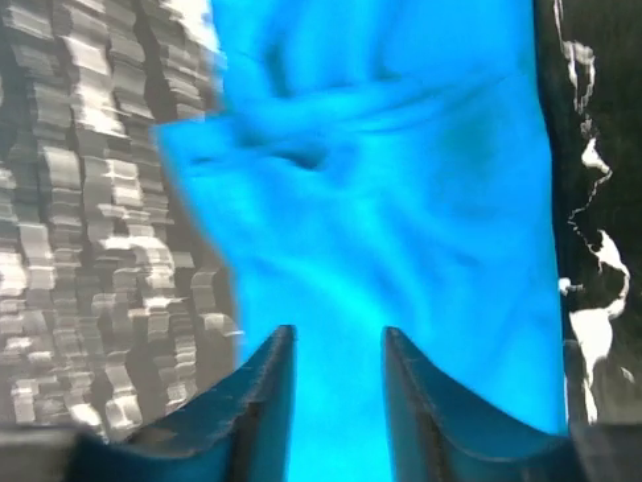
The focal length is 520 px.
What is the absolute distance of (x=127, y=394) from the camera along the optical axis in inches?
14.21

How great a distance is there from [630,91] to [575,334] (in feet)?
0.282

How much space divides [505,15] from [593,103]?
4.3 cm

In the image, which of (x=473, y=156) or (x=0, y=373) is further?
(x=0, y=373)

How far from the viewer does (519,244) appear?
0.182m

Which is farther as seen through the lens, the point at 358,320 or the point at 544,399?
the point at 358,320

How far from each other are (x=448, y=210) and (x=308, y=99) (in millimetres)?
80

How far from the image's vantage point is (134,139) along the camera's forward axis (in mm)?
324

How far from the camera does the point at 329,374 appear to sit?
0.739 ft

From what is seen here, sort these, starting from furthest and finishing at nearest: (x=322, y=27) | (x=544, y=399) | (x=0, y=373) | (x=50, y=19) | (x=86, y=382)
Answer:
(x=0, y=373) > (x=86, y=382) > (x=50, y=19) > (x=322, y=27) > (x=544, y=399)

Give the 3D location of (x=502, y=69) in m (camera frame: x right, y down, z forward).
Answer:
(0.064, -0.060, 0.182)

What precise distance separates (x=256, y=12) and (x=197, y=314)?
169 mm

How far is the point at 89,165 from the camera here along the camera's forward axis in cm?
35.5

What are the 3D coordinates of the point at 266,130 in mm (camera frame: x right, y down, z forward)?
(-24, -49, 235)

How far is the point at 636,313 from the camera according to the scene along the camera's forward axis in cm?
17.3

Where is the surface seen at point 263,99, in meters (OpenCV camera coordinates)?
(-0.025, -0.063, 0.237)

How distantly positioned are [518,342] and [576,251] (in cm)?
3.9

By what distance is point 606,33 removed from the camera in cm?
17.1

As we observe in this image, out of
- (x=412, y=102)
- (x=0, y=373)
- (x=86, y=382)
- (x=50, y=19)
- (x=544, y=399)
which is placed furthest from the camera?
(x=0, y=373)

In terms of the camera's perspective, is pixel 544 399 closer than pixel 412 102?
Yes

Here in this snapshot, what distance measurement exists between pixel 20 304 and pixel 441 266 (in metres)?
0.385

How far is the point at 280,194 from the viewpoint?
22.5cm

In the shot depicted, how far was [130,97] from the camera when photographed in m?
0.322
